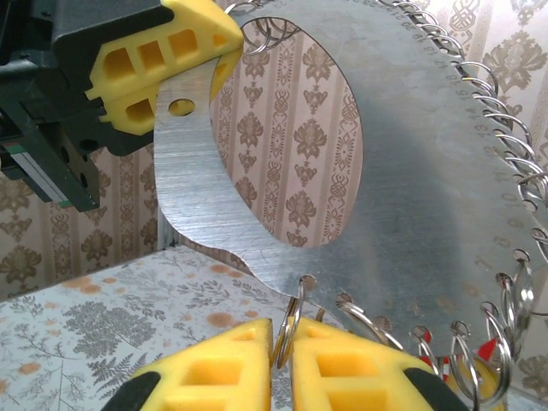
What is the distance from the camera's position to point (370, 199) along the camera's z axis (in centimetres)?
9.6

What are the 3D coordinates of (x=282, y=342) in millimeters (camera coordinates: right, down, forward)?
(2, 35, 84)

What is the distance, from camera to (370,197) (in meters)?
0.096

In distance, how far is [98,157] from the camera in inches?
26.90

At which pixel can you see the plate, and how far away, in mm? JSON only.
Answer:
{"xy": [411, 171], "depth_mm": 101}

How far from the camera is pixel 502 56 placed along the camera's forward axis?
0.433 meters

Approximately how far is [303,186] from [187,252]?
0.330 m

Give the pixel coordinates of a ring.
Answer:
(289, 321)

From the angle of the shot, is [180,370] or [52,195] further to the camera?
[52,195]

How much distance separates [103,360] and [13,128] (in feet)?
1.384

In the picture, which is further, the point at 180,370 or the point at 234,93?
the point at 234,93

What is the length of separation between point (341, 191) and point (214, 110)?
34.5cm

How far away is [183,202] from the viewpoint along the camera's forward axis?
9.3 centimetres

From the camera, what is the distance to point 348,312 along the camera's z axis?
7.9 cm

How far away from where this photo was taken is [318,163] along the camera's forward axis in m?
0.616

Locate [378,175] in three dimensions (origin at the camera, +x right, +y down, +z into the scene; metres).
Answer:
(0.031, -0.009, 0.101)

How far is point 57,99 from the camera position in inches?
4.02

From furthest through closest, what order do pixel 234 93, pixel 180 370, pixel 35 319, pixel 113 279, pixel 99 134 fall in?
pixel 234 93 → pixel 113 279 → pixel 35 319 → pixel 99 134 → pixel 180 370

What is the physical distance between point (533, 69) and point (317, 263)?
499 millimetres
